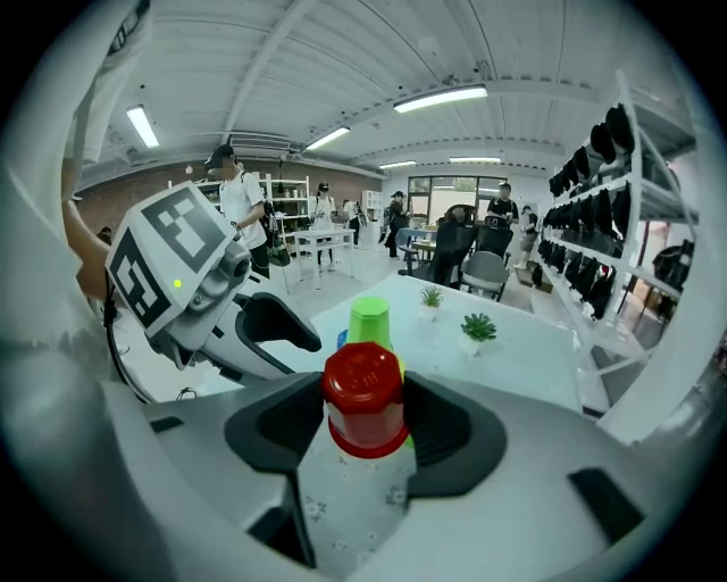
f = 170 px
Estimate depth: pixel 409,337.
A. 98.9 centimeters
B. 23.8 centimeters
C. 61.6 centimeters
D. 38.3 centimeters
D. 38.3 centimeters

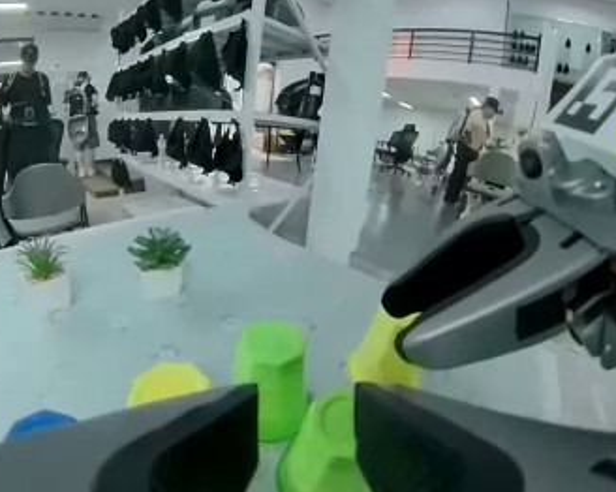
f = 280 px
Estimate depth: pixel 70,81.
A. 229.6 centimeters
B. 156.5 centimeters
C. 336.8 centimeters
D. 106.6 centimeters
C. 336.8 centimeters

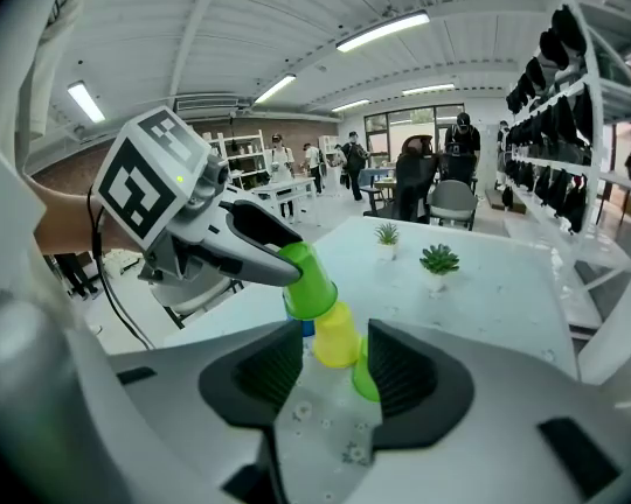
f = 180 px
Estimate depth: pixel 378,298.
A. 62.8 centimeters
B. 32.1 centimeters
B. 32.1 centimeters

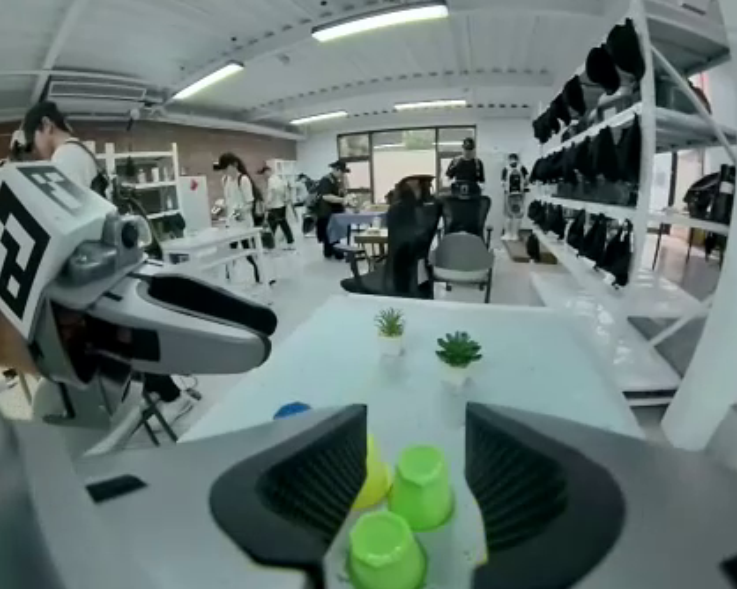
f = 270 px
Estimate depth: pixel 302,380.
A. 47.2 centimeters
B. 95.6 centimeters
A. 47.2 centimeters

